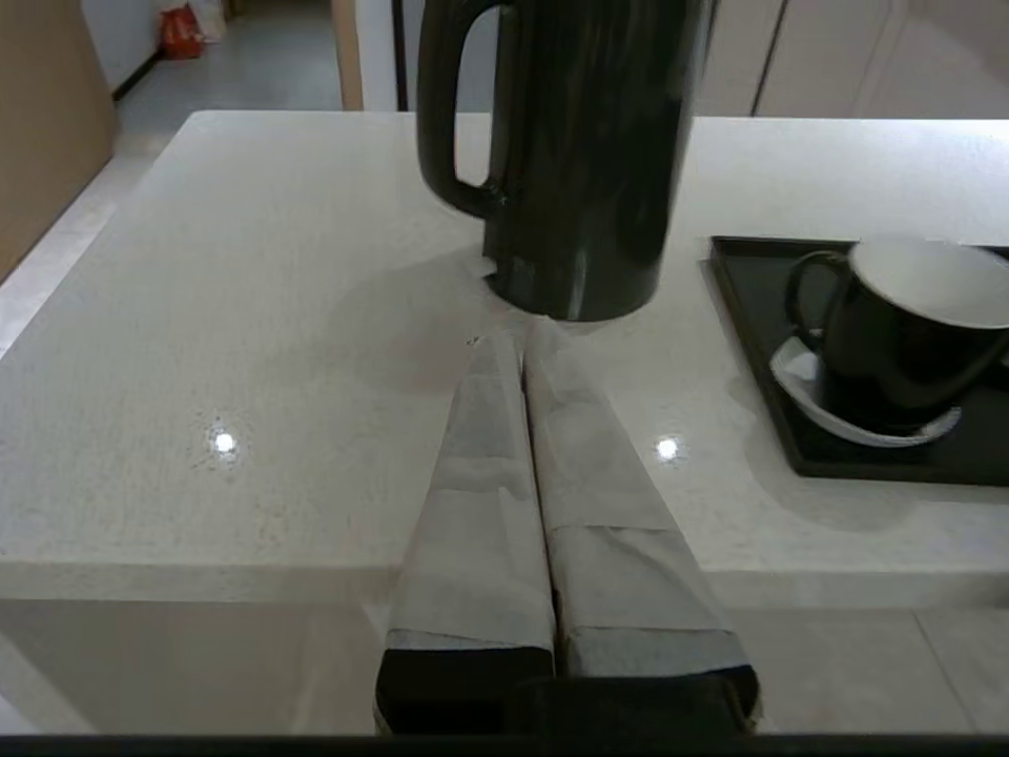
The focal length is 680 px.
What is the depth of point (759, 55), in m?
1.737
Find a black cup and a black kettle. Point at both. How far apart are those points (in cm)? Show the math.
Black cup: pixel (934, 303), depth ≈ 34.5 cm
Black kettle: pixel (598, 56), depth ≈ 37.2 cm
Gap across the image ≈ 21.8 cm
Depth gap = 37.2 - 34.5 = 2.7 cm
Total distance = √(gap across the image² + depth gap²) = √(21.8² + 2.7²) = 22.0 cm
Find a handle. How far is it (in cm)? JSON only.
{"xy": [435, 59], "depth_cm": 36.9}
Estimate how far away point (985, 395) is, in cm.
42.8
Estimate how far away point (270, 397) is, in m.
0.420
